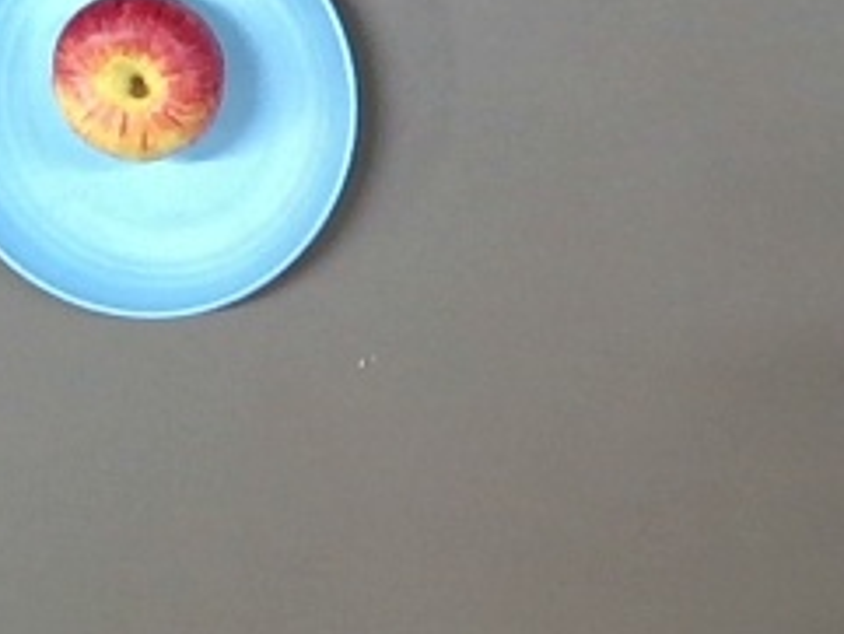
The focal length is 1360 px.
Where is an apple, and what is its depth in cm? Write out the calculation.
Position in the image: (134, 54)
Edges: (54, 75), (222, 75)
Size in pixels = 222 − 54 = 168 px
Actual size ≈ 6.9 cm
Depth = focal length × actual size ÷ size in pixels = 1360 × 6.9 ÷ 168 = 55.9 cm
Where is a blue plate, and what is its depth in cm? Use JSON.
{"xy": [197, 229], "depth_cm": 63.9}
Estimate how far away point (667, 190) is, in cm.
63.3
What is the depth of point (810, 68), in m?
0.619
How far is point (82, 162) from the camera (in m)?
0.637
